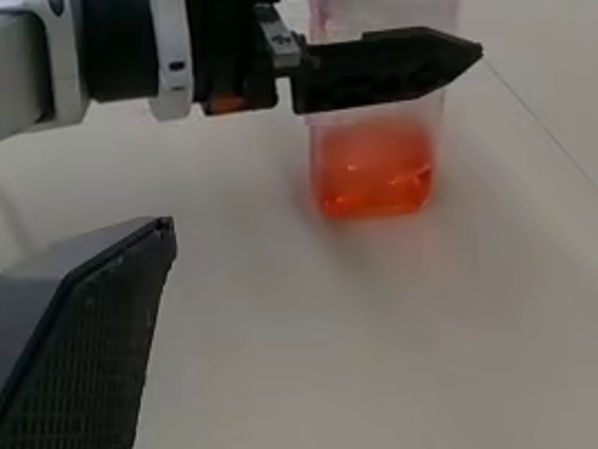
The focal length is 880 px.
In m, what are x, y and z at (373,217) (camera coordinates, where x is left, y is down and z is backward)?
(-0.034, -0.003, -0.389)

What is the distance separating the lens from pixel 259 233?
1.256 ft

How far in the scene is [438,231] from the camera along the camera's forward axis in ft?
1.266

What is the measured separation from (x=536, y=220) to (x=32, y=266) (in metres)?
0.335

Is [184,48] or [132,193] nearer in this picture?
[184,48]

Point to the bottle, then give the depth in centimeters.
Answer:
(389, 16), 31.6 centimeters

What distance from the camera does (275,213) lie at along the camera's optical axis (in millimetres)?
391

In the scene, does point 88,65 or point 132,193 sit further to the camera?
point 132,193

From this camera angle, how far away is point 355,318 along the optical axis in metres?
0.351

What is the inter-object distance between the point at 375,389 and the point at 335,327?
3.2cm

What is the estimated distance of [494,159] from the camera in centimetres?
42.2

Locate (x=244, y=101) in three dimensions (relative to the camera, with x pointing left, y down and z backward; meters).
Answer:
(0.020, -0.048, -0.343)

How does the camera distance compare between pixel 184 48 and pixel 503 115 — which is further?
pixel 503 115

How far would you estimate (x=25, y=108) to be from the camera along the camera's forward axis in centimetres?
31.0

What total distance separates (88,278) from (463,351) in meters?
0.277

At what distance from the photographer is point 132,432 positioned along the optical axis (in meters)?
0.092

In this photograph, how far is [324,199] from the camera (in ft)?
1.267

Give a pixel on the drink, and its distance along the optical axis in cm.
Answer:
(375, 168), 36.9 cm
